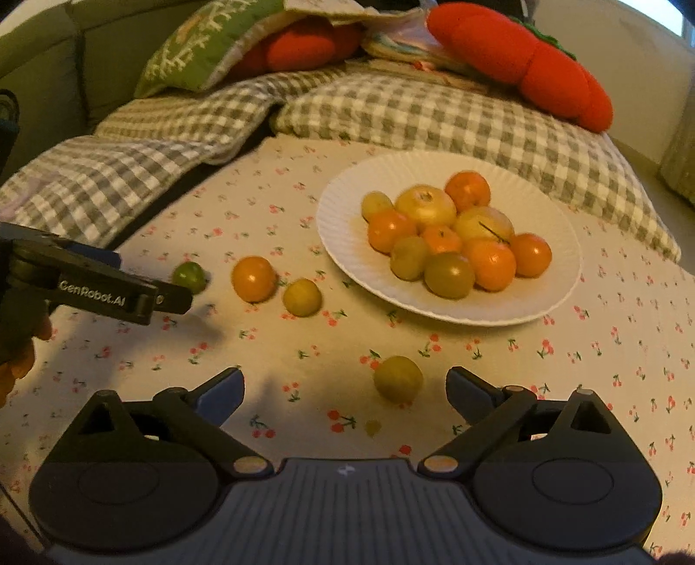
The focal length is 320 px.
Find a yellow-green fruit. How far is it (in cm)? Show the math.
Pixel: (302, 299)
Opposite edges: (292, 283), (313, 314)
Apparent size = √((313 - 292)² + (314 - 283)²) = 37 px
True size ≈ 2.6 cm
Distance from the camera = focal length · true size / apparent size = 320 · 2.6 / 37 = 22.5 cm
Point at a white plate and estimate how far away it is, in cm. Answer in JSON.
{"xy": [524, 300], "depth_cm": 18.4}
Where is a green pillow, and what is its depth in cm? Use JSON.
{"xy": [213, 40], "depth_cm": 36.7}
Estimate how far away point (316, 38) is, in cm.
46.3
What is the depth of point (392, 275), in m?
0.211
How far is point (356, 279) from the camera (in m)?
0.187
